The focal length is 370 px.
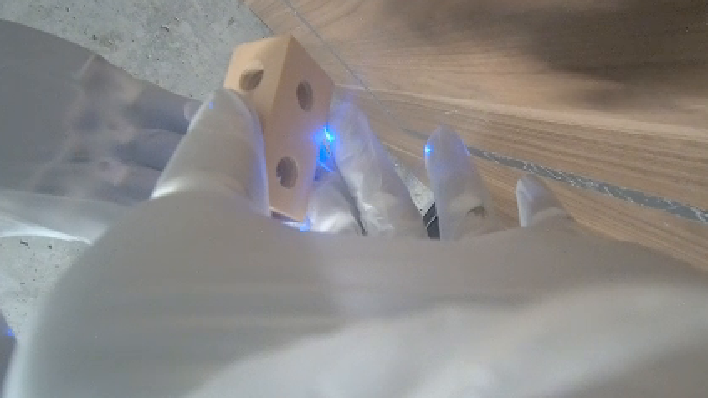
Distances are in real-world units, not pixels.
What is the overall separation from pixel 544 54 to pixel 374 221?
150 millimetres

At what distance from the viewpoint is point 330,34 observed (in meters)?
0.464

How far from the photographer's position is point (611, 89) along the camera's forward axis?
0.608 ft

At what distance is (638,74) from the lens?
16.5 centimetres

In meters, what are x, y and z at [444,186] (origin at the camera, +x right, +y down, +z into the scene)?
(0.033, -0.004, 0.129)

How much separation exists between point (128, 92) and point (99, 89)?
0.040ft

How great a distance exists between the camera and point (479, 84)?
0.947 ft

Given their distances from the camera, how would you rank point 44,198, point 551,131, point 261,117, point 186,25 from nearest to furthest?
point 261,117
point 44,198
point 551,131
point 186,25

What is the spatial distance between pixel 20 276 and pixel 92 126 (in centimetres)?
63.4

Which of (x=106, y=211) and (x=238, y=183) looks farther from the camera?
(x=106, y=211)

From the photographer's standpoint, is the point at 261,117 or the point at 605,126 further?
the point at 605,126

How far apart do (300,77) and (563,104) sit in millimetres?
182

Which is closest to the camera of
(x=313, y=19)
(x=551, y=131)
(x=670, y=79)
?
(x=670, y=79)

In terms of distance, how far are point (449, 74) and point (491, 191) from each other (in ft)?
0.826

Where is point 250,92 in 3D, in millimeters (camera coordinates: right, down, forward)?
(-33, -32, 128)

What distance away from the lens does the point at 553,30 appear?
186 mm

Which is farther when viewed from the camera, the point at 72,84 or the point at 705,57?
the point at 72,84

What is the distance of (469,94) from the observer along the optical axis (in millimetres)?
318

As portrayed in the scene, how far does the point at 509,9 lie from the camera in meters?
0.198

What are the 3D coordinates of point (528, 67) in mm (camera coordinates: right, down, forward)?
(111, -77, 227)

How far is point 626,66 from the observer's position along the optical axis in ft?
0.548

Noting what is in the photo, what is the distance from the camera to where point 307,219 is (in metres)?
0.141

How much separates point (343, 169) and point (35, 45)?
0.603 feet
